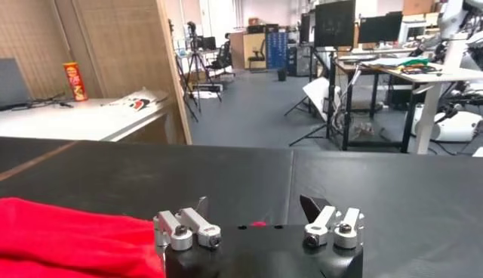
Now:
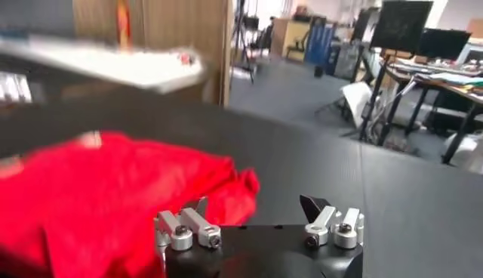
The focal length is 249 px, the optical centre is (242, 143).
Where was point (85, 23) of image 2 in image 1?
[39, 85]
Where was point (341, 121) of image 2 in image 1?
[309, 118]
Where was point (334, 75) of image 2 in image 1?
[297, 76]
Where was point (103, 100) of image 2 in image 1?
[59, 165]
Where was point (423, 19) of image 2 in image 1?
[351, 15]
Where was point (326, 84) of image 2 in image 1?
[291, 85]
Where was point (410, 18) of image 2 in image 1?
[340, 16]
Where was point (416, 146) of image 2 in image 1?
[382, 126]
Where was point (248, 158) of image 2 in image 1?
[190, 189]
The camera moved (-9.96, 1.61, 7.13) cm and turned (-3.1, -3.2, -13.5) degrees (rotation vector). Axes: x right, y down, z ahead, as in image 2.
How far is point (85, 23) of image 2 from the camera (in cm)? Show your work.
In image 1: (39, 85)
Lens distortion: small
Corrected for the turn = (39, 85) rotated by (3.1, 3.2, 13.5) degrees = (77, 30)
Parallax in x = 77 − 85 = -8 px, too small to triangulate
Depth by eye ≈ 162.4 cm
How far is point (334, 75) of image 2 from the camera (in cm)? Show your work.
In image 1: (297, 76)
Lens distortion: small
Corrected for the turn = (297, 76) rotated by (3.1, 3.2, 13.5) degrees = (329, 77)
Parallax in x = 329 − 334 = -5 px, too small to triangulate
Depth by eye ≈ 586.6 cm
